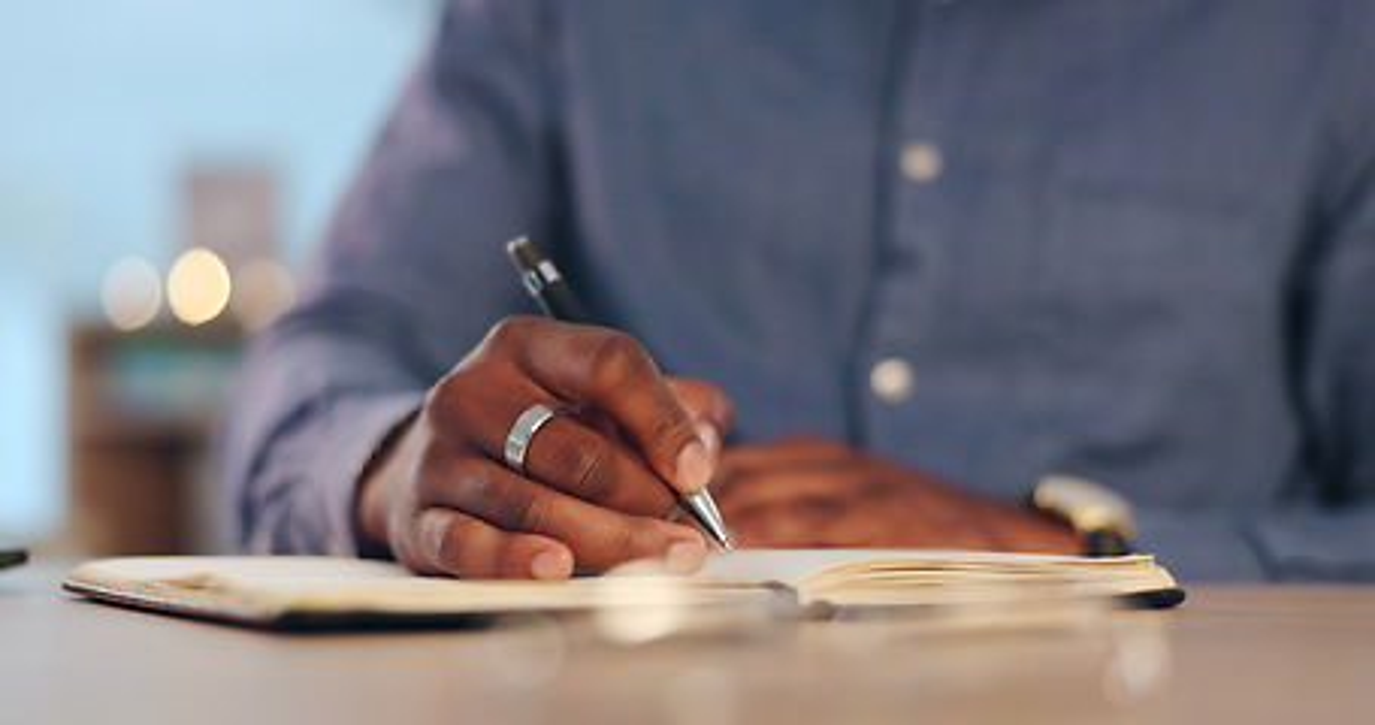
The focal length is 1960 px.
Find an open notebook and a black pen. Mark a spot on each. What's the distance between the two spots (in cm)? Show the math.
Open notebook: pixel (590, 596), depth ≈ 44.5 cm
Black pen: pixel (575, 312), depth ≈ 59.5 cm
Difference across the image ≈ 6.9 cm
Depth difference = 59.5 - 44.5 = 15.0 cm
Total distance = √(difference across the image² + depth difference²) = √(6.9² + 15.0²) = 16.5 cm
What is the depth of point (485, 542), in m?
0.512
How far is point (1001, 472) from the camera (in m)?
0.823
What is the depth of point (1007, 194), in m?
0.847
